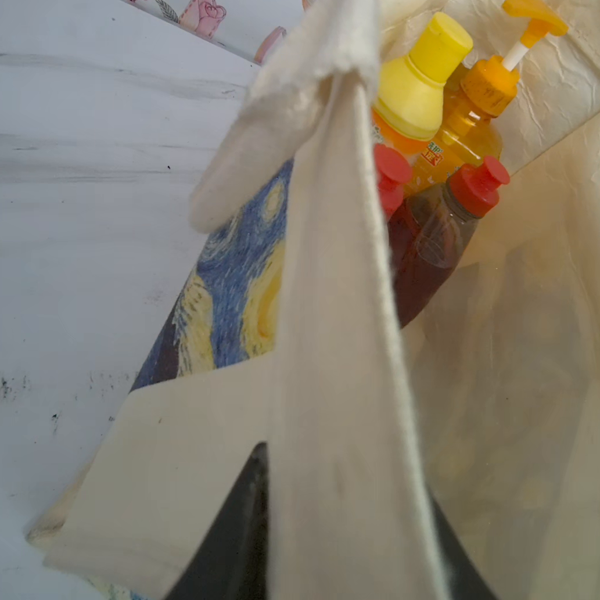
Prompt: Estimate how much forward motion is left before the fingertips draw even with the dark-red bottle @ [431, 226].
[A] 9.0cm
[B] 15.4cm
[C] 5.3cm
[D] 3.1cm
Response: [B] 15.4cm

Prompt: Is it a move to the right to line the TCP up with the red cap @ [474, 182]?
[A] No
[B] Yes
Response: [B] Yes

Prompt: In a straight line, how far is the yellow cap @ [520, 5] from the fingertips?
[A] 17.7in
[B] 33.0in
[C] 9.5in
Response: [C] 9.5in

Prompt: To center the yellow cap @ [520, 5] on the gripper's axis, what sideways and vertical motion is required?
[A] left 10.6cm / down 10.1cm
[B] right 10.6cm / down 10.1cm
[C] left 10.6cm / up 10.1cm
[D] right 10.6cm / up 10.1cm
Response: [D] right 10.6cm / up 10.1cm

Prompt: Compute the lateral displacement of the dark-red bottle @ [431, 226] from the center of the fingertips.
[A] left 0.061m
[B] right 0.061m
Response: [B] right 0.061m

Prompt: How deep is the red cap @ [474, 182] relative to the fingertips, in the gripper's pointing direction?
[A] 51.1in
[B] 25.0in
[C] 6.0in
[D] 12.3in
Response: [C] 6.0in

